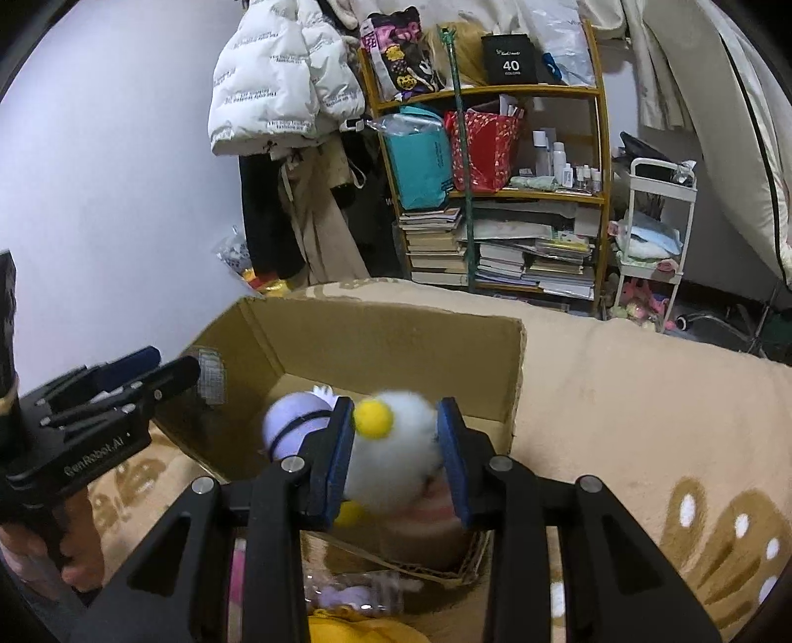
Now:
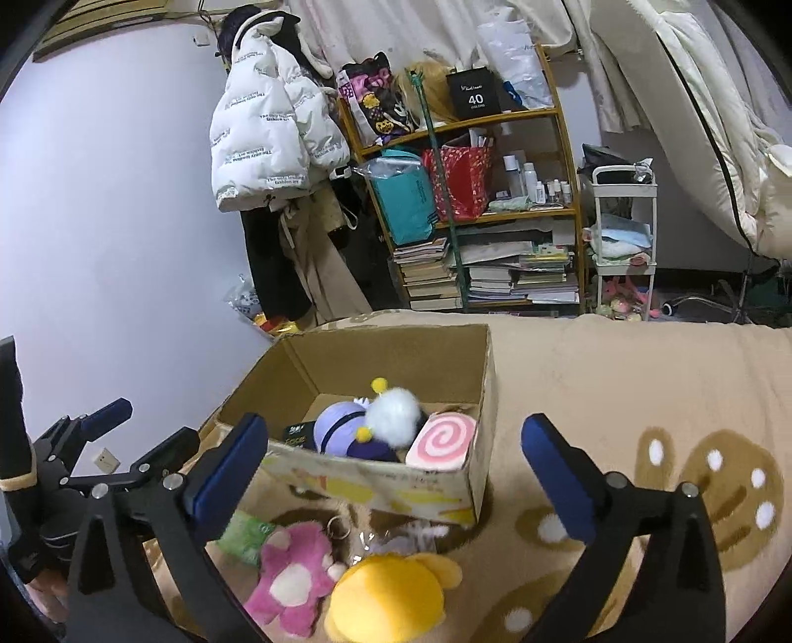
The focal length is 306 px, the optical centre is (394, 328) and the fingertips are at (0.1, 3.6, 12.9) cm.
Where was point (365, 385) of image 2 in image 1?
[346, 371]
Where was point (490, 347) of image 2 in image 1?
[524, 353]
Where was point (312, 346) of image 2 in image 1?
[277, 315]
